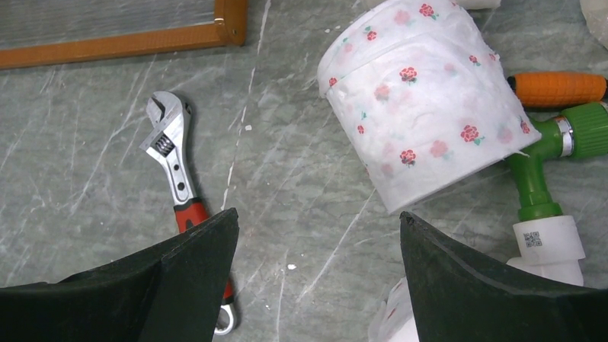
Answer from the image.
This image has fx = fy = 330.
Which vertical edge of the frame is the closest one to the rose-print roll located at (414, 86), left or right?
right

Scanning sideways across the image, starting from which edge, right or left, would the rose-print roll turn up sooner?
right

